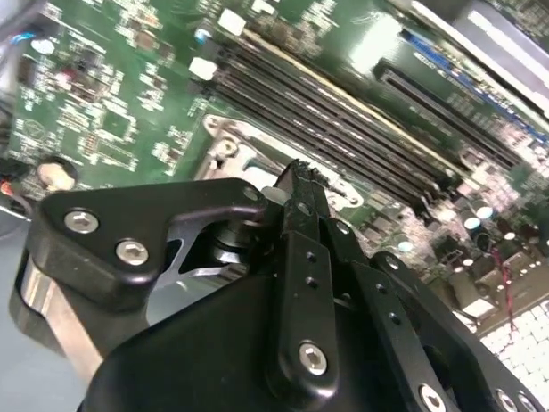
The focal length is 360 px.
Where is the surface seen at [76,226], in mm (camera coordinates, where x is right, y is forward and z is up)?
(-38, 68, -4)

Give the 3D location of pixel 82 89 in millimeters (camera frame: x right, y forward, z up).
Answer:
(-93, 170, 56)

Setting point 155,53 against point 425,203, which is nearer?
point 155,53

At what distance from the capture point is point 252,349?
67 millimetres

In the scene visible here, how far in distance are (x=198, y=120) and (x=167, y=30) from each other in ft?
0.148

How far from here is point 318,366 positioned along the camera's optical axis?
0.203 feet

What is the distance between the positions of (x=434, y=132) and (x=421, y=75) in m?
0.032

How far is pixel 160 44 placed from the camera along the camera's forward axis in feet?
0.547

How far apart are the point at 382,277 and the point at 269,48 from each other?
0.370 feet

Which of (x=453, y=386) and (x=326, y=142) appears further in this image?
(x=326, y=142)

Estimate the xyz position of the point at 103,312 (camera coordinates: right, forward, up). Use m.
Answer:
(-0.032, 0.067, -0.020)

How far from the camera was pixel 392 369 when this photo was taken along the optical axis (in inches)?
2.68

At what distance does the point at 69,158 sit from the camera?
20.7 cm

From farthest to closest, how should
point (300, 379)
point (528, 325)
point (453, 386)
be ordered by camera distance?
point (528, 325) → point (453, 386) → point (300, 379)

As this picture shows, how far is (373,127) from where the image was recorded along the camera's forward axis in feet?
0.603

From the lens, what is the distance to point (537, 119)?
106mm

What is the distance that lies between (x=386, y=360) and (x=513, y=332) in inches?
7.45

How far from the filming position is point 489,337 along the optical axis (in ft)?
0.723

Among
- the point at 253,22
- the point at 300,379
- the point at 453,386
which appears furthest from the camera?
the point at 253,22

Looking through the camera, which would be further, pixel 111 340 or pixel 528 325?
pixel 528 325

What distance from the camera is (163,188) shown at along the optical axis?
0.092 meters

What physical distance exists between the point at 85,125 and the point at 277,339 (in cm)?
18.0

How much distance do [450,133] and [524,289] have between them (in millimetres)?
112
